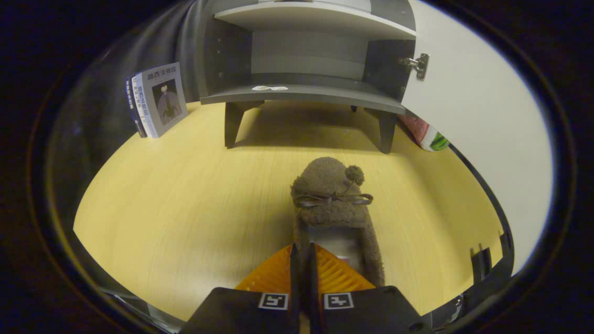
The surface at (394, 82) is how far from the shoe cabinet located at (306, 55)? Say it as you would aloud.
Twenty-six centimetres.
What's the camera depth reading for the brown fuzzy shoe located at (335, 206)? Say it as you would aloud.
Fourteen centimetres.
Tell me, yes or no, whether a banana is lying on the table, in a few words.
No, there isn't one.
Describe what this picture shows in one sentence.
A gripper with orange fingers is at a fuzzy brown shoe with a bow on a light wooden surface, in front of a small grey cabinet with its pale door open.
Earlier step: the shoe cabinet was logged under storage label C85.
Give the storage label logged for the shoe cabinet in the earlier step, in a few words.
C85
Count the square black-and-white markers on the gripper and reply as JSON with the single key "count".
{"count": 2}
